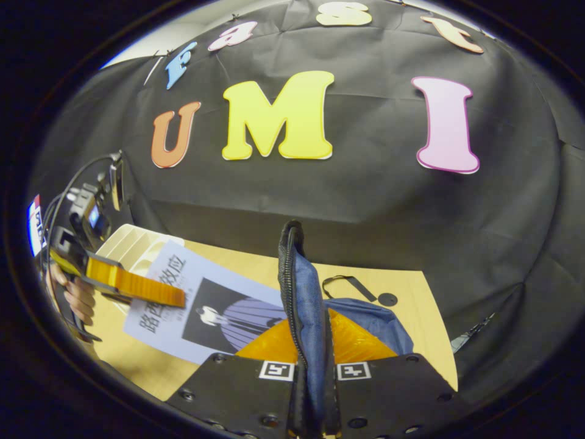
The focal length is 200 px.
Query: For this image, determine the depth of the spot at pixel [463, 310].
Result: 0.412 m
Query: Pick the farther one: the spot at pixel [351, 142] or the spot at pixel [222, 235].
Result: The spot at pixel [222, 235]
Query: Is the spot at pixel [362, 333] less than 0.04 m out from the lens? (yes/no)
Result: No
